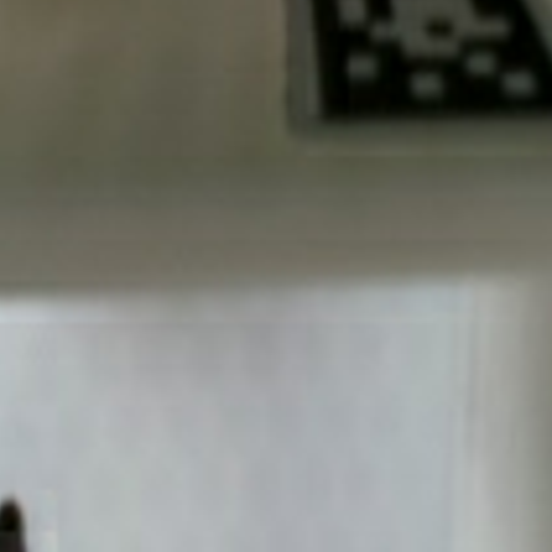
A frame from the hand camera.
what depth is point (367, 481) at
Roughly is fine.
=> About 113 millimeters from the camera.
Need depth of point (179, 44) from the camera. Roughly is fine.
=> Around 70 millimeters.
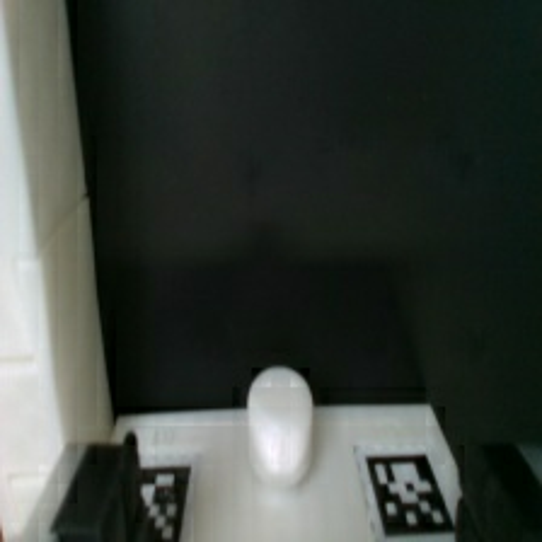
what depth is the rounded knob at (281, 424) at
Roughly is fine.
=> About 107 millimeters from the camera.
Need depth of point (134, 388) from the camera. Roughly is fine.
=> Around 136 millimeters.
